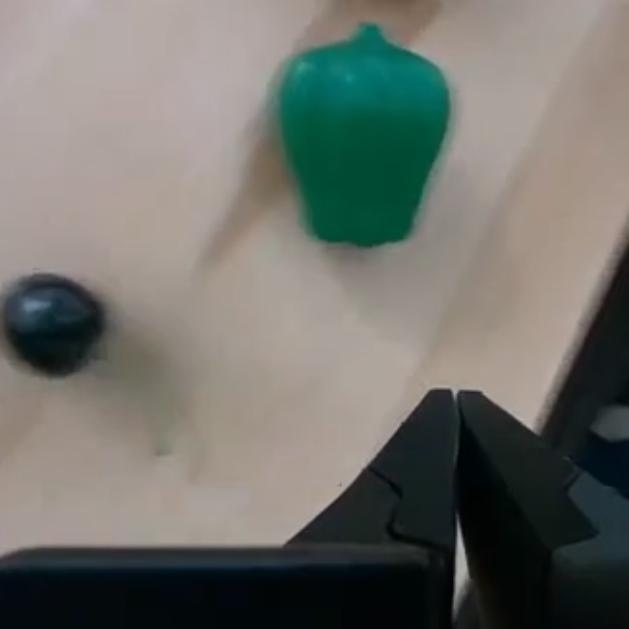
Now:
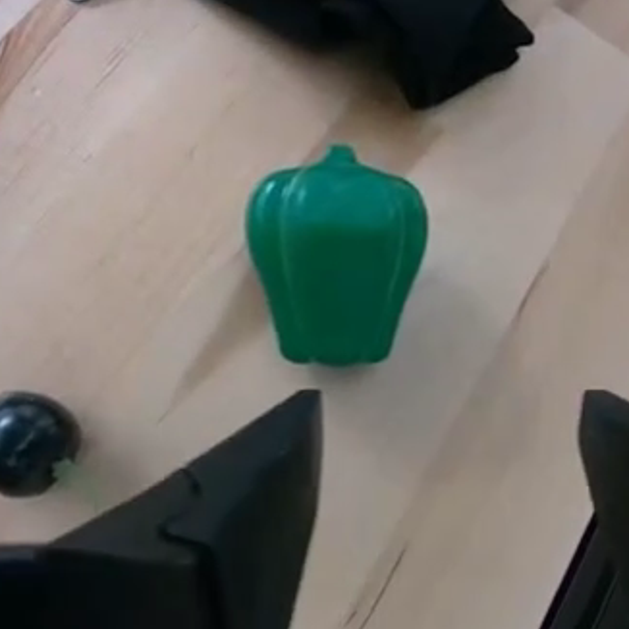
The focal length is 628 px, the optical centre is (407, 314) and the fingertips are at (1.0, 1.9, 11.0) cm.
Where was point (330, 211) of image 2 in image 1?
[378, 94]
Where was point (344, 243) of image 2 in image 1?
[388, 128]
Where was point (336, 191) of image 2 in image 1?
[383, 75]
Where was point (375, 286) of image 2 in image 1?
[412, 170]
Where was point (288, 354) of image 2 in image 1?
[322, 234]
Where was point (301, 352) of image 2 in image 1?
[335, 232]
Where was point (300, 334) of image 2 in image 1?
[332, 215]
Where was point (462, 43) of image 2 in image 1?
out of view
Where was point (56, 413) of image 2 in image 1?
[83, 298]
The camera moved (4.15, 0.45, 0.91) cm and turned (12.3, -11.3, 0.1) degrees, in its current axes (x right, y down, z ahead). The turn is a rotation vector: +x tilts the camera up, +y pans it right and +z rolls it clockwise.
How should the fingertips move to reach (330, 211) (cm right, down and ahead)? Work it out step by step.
Match in image 1: (378, 94)
Lens distortion: small
With the camera's turn undone = (378, 94) rotated by (-12.3, 11.3, -0.1) degrees = (501, 236)
Shift in x = 501 − 330 = 171 px
Pixels from centre = 501 − 407 = 94 px
Depth = (focal length × move right − pixels from centre × move ahead) ÷ shift = (628 × 4.15 − 94 × 0.91) ÷ 171 = (2606.2 − 85.54) ÷ 171 = 2520.66 ÷ 171 = 14.7 cm
Right of the camera = (x − centre x) × depth ÷ focal length = (330 − 407) × 14.7 ÷ 628 = -1.8 cm
Down from the camera = (y − centre y) × depth ÷ focal length = (211 − 314) × 14.7 ÷ 628 = -2.4 cm
From the fingertips = (right, down, depth) − fingertips = (-1.8, -2.4, 14.7) − (1.0, 1.9, 11.0) = (-2.8, -4.3, 3.7) cm
Between the fingers? no
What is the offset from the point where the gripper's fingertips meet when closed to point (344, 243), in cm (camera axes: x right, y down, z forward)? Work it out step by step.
Match in image 1: (388, 128)
Lens distortion: small
With the camera's turn undone = (388, 128) rotated by (-12.3, 11.3, -0.1) degrees = (511, 267)
Shift in x = 511 − 344 = 167 px
Pixels from centre = 511 − 407 = 104 px
Depth = (focal length × move right − pixels from centre × move ahead) ÷ shift = (628 × 4.15 − 104 × 0.91) ÷ 167 = (2606.2 − 94.64) ÷ 167 = 2511.56 ÷ 167 = 15.0 cm
Right of the camera = (x − centre x) × depth ÷ focal length = (344 − 407) × 15.0 ÷ 628 = -1.5 cm
Down from the camera = (y − centre y) × depth ÷ focal length = (243 − 314) × 15.0 ÷ 628 = -1.7 cm
From the fingertips = (right, down, depth) − fingertips = (-1.5, -1.7, 15.0) − (1.0, 1.9, 11.0) = (-2.5, -3.6, 4.0) cm
Between the fingers? no
